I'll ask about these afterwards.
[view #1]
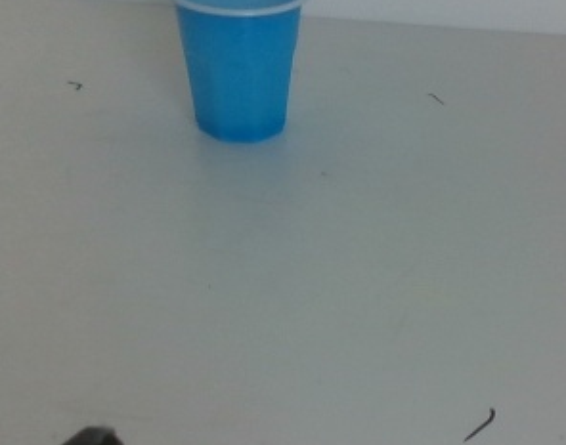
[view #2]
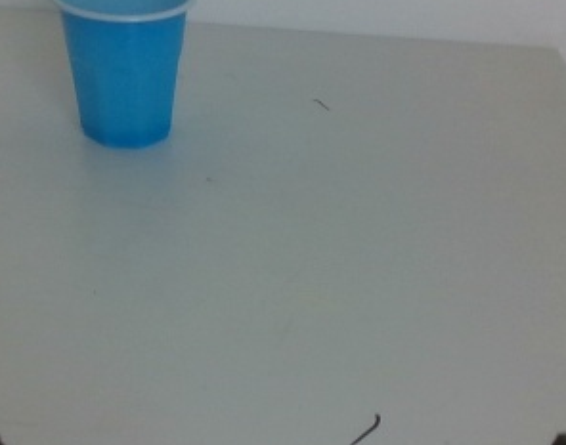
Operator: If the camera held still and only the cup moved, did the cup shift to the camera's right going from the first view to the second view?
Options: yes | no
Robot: no
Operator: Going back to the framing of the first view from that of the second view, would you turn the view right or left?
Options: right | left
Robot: left
